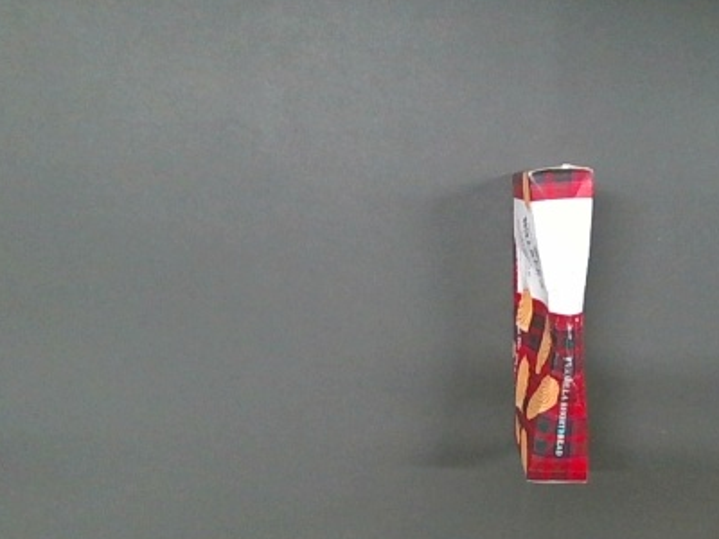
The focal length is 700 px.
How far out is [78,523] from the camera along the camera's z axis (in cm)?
61.6

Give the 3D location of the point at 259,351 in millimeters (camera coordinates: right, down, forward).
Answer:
(-80, 67, 576)

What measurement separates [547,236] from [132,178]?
1.079ft

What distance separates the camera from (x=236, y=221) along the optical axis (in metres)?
0.567

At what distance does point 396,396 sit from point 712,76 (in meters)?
0.345

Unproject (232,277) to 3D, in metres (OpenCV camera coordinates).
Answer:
(-0.099, 0.008, 0.573)

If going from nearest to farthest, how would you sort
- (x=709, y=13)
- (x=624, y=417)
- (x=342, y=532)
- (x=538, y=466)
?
(x=538, y=466), (x=709, y=13), (x=624, y=417), (x=342, y=532)

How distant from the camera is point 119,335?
59.1 cm

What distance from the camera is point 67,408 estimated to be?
23.81 inches

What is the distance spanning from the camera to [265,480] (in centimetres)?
58.8

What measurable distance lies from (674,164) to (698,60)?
0.077 metres

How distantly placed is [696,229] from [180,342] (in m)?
0.420

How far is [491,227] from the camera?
1.772 ft

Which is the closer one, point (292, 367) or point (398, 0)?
point (398, 0)

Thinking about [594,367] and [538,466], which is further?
[594,367]

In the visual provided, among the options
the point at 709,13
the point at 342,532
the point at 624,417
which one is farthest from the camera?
the point at 342,532

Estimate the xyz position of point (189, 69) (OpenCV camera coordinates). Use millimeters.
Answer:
(-125, -149, 560)

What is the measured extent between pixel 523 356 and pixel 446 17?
0.848ft

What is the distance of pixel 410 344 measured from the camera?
0.558 metres

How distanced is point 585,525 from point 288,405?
0.270m

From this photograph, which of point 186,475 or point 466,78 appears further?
point 186,475

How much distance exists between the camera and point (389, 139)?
544mm

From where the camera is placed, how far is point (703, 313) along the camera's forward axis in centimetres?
52.3
